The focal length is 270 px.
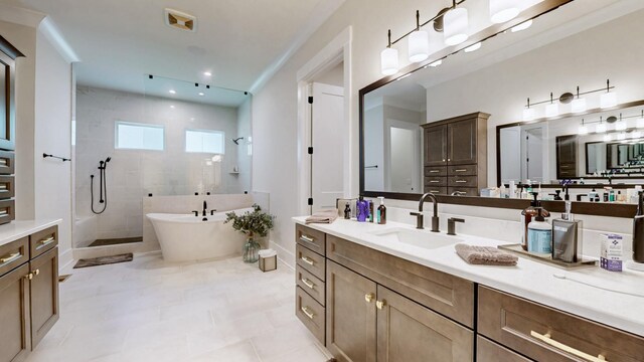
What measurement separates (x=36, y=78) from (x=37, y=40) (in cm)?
39

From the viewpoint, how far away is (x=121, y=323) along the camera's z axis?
2.11 m

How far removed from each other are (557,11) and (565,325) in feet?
4.03

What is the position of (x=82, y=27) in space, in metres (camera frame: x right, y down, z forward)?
(-2.53, -1.62, 2.81)

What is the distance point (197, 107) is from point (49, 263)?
3464 mm

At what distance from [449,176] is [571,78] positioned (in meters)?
0.67

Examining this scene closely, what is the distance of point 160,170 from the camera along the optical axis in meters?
4.25

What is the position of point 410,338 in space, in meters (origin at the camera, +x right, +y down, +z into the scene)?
(0.36, 0.64, 1.08)

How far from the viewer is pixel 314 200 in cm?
317

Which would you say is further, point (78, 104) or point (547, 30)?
point (78, 104)

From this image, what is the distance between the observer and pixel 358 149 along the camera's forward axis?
222cm

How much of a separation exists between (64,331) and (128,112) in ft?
12.9

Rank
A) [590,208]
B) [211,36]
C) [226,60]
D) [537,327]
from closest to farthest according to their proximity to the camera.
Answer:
1. [537,327]
2. [590,208]
3. [211,36]
4. [226,60]

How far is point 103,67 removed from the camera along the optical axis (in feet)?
12.4

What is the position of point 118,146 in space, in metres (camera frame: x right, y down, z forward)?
(-3.59, -0.61, 4.70)

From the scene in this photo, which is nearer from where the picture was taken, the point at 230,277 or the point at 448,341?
the point at 448,341

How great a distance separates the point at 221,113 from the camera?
500 centimetres

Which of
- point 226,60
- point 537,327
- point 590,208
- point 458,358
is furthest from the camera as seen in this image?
point 226,60

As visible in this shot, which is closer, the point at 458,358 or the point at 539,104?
the point at 458,358

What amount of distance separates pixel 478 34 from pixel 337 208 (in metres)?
1.42

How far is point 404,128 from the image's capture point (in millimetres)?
1848

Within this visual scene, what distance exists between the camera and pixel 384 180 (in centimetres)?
201

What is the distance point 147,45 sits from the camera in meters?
3.16
